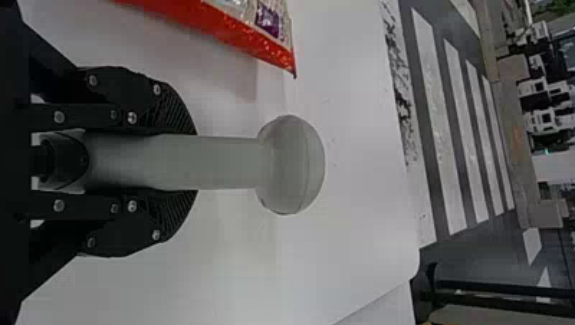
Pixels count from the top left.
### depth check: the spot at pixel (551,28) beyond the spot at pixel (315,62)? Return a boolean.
true

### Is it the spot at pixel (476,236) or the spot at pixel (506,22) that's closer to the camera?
spot at pixel (476,236)

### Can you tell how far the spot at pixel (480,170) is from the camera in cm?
394

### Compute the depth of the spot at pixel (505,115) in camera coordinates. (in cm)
569

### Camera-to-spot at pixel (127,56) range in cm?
24

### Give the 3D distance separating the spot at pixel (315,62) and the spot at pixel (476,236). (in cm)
370

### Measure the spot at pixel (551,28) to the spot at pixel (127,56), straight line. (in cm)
1580

